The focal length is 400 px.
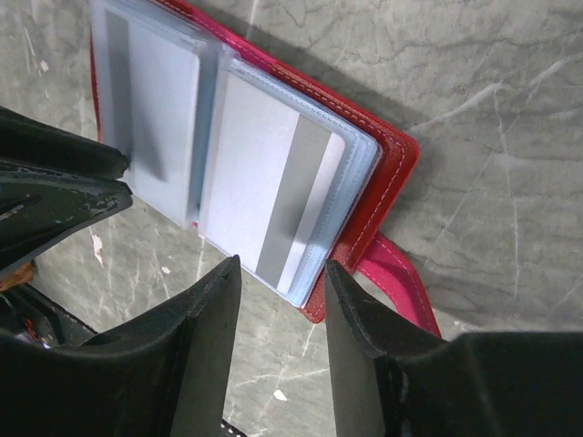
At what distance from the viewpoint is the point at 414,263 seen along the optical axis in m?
0.15

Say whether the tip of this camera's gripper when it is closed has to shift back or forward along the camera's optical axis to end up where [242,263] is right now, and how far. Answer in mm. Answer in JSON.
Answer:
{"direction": "forward", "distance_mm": 40}

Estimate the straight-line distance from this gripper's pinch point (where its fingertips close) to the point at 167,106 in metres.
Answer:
0.08

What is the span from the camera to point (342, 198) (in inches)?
5.37

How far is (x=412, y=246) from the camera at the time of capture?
14.3cm

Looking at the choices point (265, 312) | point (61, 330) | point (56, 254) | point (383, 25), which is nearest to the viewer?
point (383, 25)

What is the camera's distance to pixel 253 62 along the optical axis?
0.14 m

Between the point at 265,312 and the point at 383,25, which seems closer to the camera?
the point at 383,25

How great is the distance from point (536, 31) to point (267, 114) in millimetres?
82

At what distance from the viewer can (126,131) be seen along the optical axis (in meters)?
0.19

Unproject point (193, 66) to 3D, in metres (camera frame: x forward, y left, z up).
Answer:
(0.144, 0.036, 0.055)

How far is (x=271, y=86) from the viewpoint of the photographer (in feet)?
0.44

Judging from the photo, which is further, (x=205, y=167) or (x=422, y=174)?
(x=205, y=167)

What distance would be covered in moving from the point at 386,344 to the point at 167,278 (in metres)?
0.21

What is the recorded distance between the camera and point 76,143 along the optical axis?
179 millimetres

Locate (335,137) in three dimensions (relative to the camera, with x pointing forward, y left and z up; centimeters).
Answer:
(12.7, -1.4, 2.6)

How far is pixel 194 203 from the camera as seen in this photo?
7.42 inches

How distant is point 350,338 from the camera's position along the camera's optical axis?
77 mm

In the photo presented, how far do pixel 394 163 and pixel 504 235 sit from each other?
41 mm

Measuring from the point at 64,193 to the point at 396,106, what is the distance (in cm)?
13.4

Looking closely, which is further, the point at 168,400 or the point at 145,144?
the point at 145,144

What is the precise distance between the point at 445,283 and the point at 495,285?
0.02 m

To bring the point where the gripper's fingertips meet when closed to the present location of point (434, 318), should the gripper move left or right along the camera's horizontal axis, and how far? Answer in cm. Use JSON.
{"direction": "right", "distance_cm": 5.9}

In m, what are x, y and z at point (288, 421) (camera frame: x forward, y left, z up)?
(0.251, 0.002, -0.129)

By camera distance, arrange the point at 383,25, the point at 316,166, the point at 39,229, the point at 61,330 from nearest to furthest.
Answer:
1. the point at 383,25
2. the point at 316,166
3. the point at 39,229
4. the point at 61,330

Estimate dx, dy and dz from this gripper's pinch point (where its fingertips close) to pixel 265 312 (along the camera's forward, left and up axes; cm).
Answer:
(6.4, 1.0, -3.3)

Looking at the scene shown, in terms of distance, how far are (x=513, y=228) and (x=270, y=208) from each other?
87 millimetres
